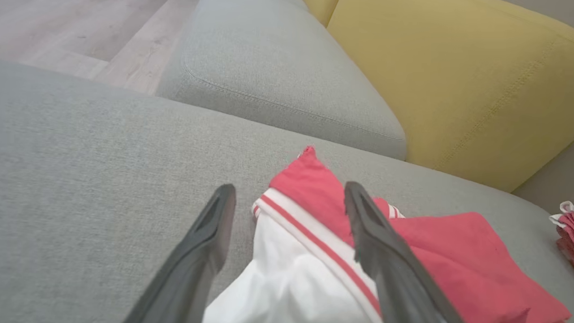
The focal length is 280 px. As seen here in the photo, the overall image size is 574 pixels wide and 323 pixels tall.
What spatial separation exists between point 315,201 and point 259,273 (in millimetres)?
53

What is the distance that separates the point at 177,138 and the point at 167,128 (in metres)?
0.022

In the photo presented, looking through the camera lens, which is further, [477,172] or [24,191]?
[477,172]

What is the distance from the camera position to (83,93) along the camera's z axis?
292 mm

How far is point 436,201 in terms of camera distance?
0.370 metres

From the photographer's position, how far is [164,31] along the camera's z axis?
145.5 cm

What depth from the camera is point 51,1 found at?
1234mm

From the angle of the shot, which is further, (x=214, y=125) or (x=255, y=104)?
(x=255, y=104)

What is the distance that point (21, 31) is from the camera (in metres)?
0.974

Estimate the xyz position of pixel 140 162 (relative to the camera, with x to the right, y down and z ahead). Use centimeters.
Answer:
(-12.5, 0.1, 23.6)

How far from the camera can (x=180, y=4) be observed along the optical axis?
6.346 ft

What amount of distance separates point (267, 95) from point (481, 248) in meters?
0.406

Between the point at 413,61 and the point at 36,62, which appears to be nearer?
the point at 413,61

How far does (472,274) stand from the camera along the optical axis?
19.1 cm

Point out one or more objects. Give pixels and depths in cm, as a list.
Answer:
- white cloth (289, 297): 13.8 cm

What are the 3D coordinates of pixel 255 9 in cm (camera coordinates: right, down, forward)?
(-10.1, -49.6, 90.7)

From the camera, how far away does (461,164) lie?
2.073 feet

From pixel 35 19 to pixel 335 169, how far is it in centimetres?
141.1
